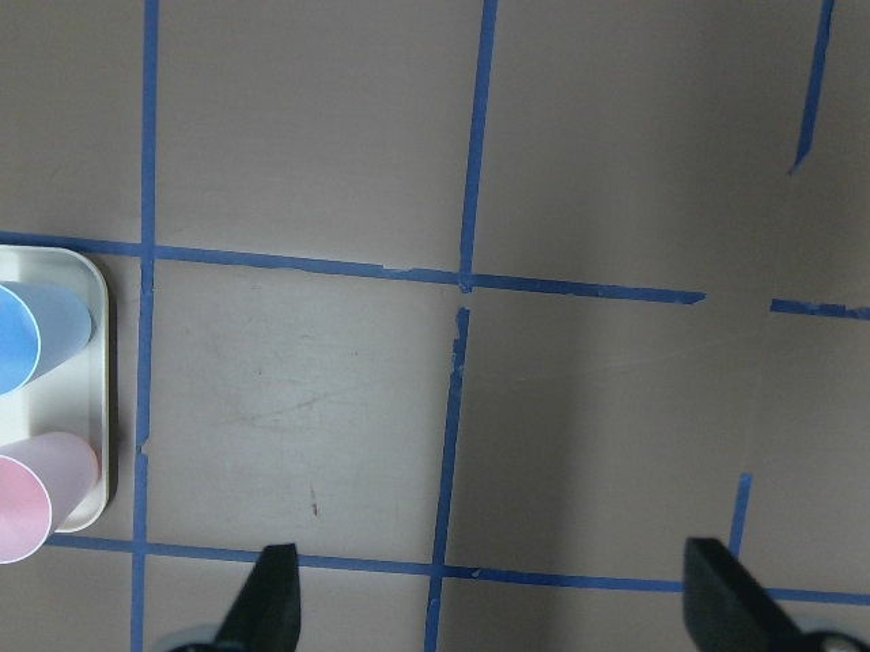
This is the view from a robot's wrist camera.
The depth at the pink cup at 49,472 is 42.9cm.
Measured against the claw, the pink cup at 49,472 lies left.
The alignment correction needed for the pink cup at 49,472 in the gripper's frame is 28.0cm to the left and 7.1cm down.
